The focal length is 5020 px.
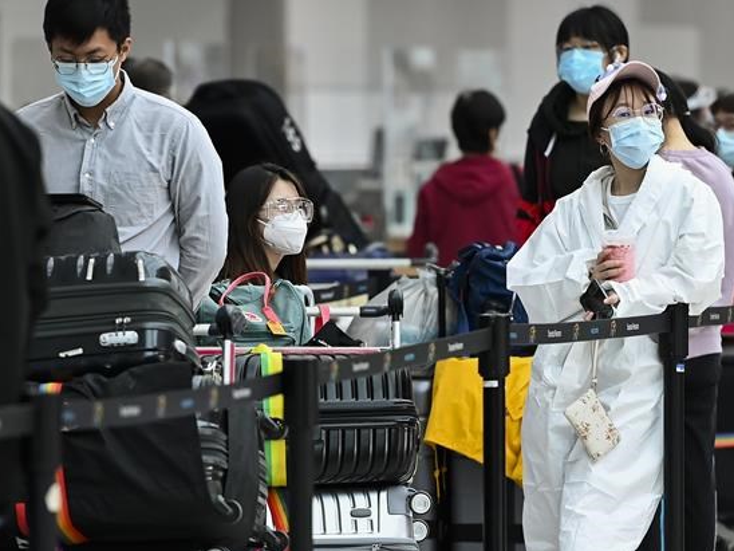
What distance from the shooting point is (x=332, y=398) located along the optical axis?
12.4 m

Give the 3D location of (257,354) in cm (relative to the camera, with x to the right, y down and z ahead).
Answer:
(-25, 18, 1161)

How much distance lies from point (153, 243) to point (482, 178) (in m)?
8.99

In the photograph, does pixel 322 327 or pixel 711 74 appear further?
pixel 711 74

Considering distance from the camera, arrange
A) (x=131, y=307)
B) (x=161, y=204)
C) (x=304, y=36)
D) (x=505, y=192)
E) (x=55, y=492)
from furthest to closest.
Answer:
1. (x=304, y=36)
2. (x=505, y=192)
3. (x=161, y=204)
4. (x=131, y=307)
5. (x=55, y=492)

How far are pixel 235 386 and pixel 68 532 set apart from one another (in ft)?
5.43

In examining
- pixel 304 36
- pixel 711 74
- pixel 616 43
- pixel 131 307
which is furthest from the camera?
pixel 711 74

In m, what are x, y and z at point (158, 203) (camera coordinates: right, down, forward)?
(-0.50, -0.17, 12.01)

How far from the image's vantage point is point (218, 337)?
1190 cm

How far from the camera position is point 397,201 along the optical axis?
31.5m

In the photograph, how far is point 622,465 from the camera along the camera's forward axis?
12290mm

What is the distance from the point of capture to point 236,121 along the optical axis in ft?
54.5

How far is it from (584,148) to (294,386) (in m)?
5.41

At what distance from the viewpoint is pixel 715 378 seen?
1344 cm

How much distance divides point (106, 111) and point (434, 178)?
9.40 m

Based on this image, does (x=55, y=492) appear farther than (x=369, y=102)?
No

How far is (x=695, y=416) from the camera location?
13.4 m

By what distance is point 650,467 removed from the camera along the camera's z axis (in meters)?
12.4

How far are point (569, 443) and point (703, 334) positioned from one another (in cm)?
100

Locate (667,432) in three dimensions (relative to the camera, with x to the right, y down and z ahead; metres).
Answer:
(0.73, 0.38, 12.20)

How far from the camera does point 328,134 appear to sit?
41.5m

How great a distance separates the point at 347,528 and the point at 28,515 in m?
4.65

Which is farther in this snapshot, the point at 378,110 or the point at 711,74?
the point at 711,74
